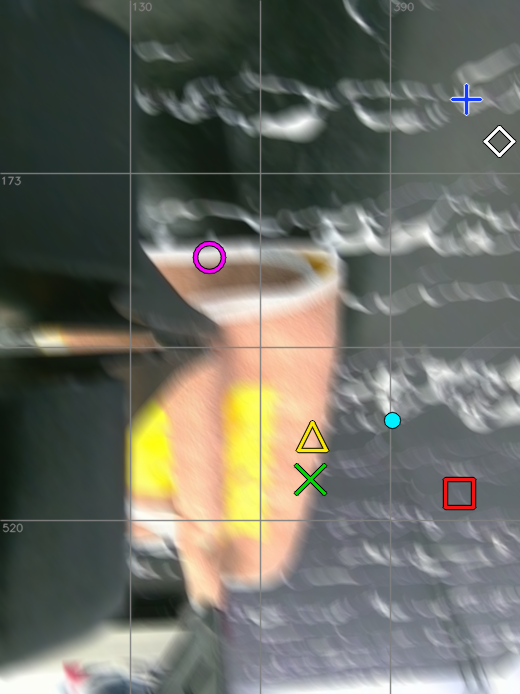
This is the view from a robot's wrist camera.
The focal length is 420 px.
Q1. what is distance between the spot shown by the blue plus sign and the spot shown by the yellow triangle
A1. 7 inches

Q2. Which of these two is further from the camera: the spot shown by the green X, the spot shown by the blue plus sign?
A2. the spot shown by the green X

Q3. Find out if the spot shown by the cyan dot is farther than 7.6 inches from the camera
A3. yes

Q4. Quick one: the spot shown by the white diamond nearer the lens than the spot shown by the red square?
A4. yes

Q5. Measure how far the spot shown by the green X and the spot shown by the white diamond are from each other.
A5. 8 inches

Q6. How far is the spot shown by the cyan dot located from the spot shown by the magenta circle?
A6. 7 inches

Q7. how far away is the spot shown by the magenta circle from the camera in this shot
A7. 8 inches

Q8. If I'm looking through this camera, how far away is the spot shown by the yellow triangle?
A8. 9 inches

